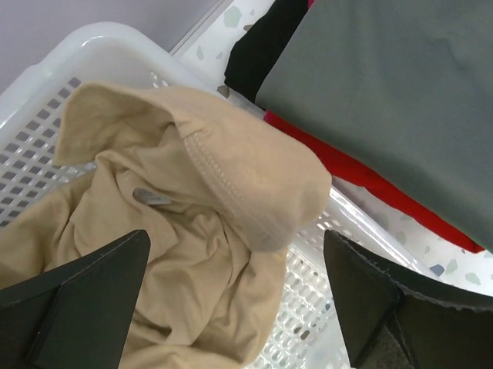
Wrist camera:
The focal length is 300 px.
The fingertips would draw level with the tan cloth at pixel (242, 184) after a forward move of 2 cm.
